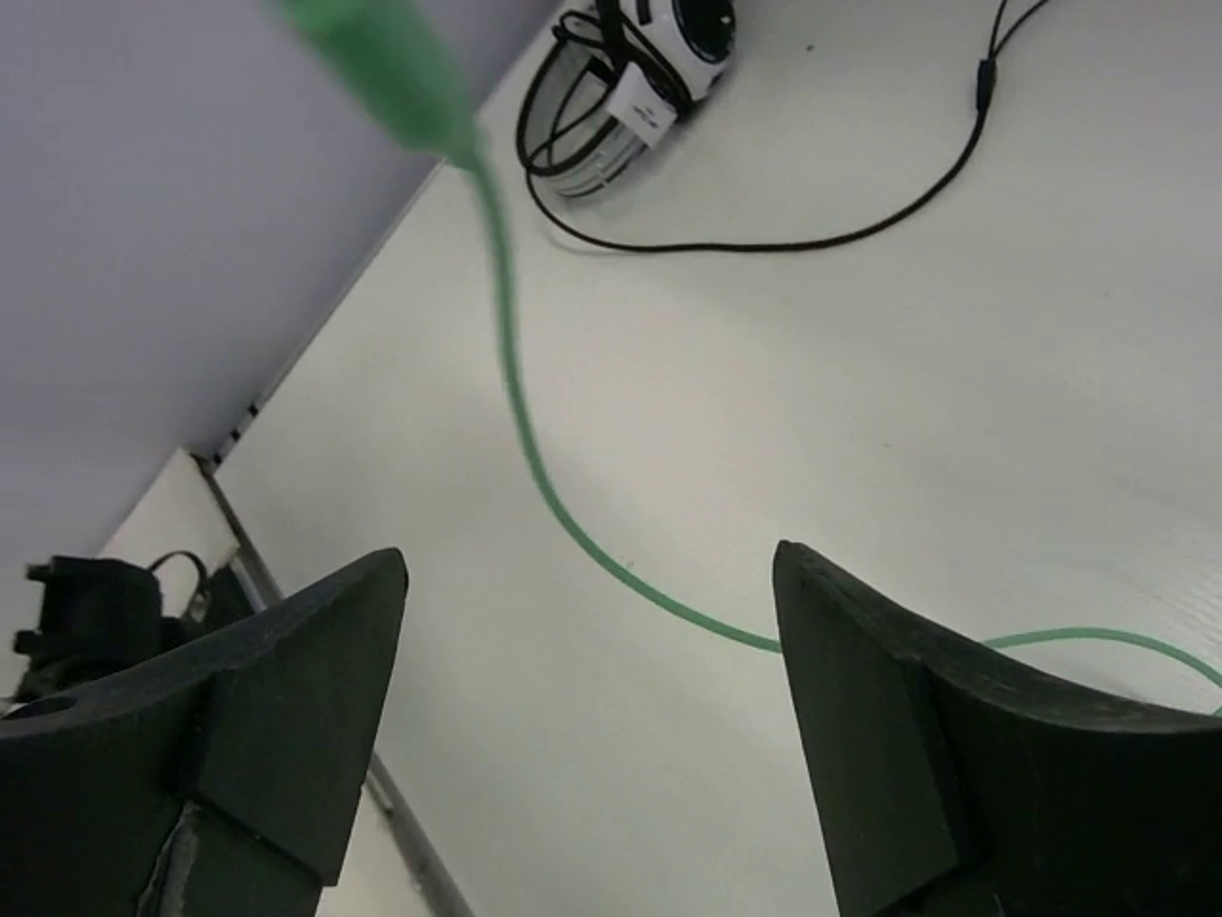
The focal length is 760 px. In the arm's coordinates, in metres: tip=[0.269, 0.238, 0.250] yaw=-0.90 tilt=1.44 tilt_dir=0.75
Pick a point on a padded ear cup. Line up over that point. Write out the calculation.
Padded ear cup: at (701, 33)
Where the gripper would land: (874, 744)
Error right in the picture ≈ -0.011 m
Error up in the picture ≈ 0.424 m
Picture right, in the arm's axes = (cos(yaw), sin(yaw)) = (cos(-0.90), sin(-0.90)) = (0.622, -0.783)
Picture up, in the arm's axes = (-sin(yaw), cos(yaw)) = (0.783, 0.622)
Move = error right × picture right + error up × picture up = -0.011 × (0.622, -0.783) + 0.424 × (0.783, 0.622) = (0.325, 0.272) m
Target = tip + move = (0.269, 0.238) + (0.325, 0.272) = (0.594, 0.510) m
Length of the move = √(0.325² + 0.272²) = 0.424 m
Lined up before the move (within 0.02 m)? 0.424 ≥ 0.02, so no
